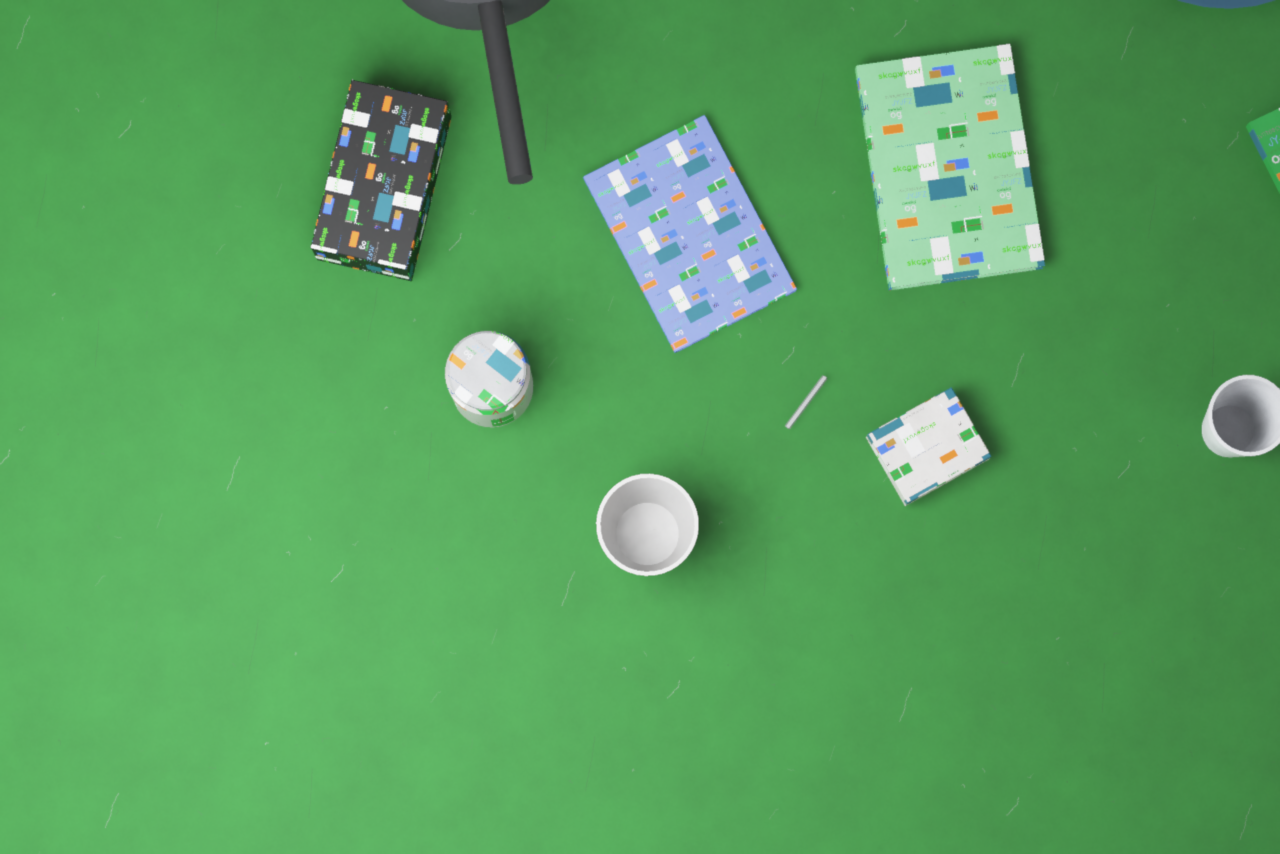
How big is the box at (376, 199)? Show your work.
True span ≈ 16.3 cm
Edges: (360, 269), (402, 91)
Apparent span = √((402 - 360)² + (269 - 91)²) = 183 px
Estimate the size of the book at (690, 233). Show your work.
True span ≈ 18.0 cm
Edges: (644, 146), (736, 321)
Apparent span = √((736 - 644)² + (321 - 146)²) = 198 px
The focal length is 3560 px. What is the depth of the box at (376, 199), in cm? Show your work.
Depth = focal length · true span / apparent span = 3560 · 16.3 / 183 = 317.1 cm
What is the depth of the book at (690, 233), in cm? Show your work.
Depth = focal length · true span / apparent span = 3560 · 18.0 / 198 = 323.6 cm
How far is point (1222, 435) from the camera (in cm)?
318.9
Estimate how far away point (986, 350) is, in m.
3.203
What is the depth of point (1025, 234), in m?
3.198
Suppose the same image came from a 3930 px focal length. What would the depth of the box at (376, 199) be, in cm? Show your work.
Depth = focal length · true span / apparent span = 3930 · 16.3 / 183 = 350.0 cm
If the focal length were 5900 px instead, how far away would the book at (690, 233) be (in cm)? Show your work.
Depth = focal length · true span / apparent span = 5900 · 18.0 / 198 = 536.4 cm
